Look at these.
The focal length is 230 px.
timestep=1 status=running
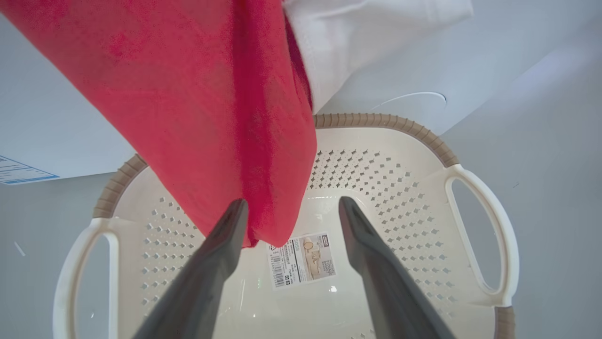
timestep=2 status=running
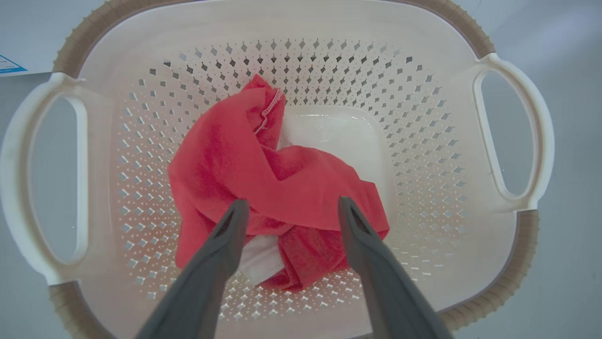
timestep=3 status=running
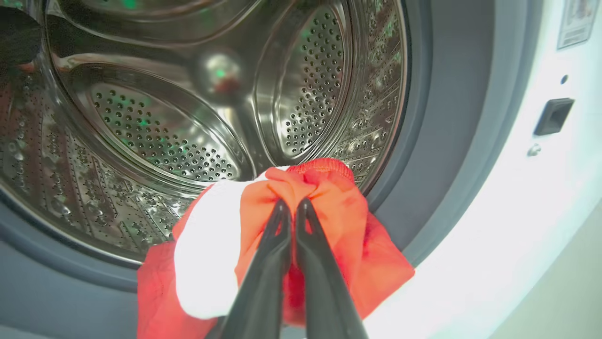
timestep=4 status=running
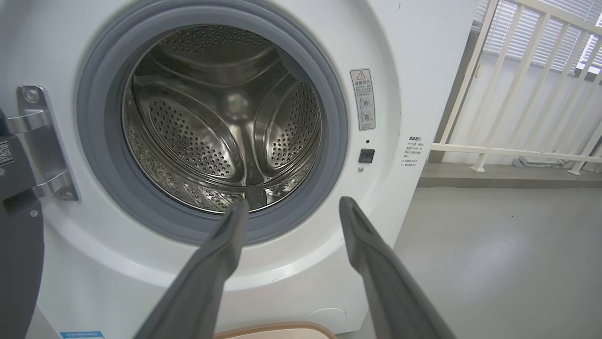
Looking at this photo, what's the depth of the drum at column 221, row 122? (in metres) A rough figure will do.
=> 0.60 m
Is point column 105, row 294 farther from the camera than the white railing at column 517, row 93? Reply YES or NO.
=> NO
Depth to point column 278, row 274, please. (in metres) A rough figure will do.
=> 0.39 m
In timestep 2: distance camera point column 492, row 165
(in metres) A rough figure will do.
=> 0.14 m
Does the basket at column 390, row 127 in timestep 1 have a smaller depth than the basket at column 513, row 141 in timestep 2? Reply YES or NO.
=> YES
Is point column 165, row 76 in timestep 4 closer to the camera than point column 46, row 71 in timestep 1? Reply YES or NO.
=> NO
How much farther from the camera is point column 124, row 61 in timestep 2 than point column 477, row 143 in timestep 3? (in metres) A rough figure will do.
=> 0.06 m
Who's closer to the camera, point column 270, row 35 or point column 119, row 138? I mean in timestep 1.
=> point column 270, row 35
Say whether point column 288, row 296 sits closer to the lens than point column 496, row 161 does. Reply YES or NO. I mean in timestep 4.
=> YES
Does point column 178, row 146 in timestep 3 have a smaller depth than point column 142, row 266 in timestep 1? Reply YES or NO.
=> NO
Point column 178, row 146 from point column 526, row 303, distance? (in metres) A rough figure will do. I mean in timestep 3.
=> 0.48 m
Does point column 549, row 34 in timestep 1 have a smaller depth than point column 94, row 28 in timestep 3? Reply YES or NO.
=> YES
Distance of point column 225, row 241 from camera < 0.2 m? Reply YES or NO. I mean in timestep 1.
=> YES
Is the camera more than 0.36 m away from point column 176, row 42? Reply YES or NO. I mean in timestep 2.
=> NO
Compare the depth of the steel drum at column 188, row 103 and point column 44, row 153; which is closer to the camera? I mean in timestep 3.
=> point column 44, row 153
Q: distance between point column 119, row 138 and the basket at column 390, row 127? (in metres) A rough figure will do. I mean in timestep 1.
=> 0.24 m
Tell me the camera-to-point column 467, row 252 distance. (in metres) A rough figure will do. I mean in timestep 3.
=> 0.15 m
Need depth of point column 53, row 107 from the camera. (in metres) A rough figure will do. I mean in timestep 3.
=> 0.31 m
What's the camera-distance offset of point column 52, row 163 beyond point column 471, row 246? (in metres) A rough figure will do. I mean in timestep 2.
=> 0.10 m
